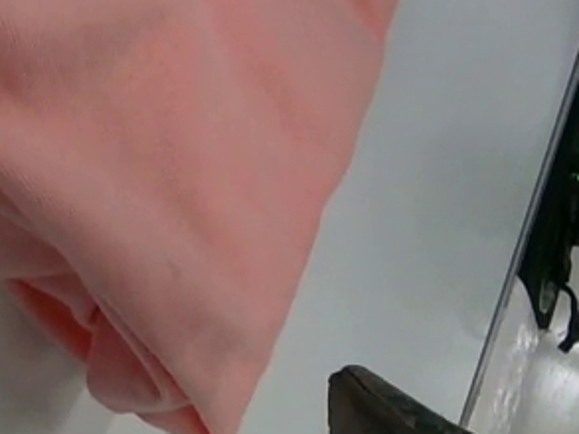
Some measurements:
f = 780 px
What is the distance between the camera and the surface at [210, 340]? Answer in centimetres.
16.7

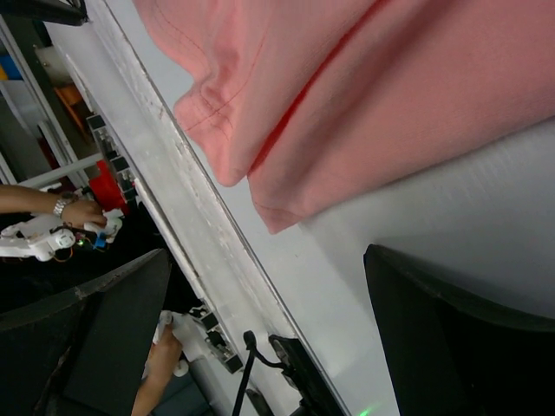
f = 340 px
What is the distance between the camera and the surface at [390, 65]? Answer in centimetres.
8.9

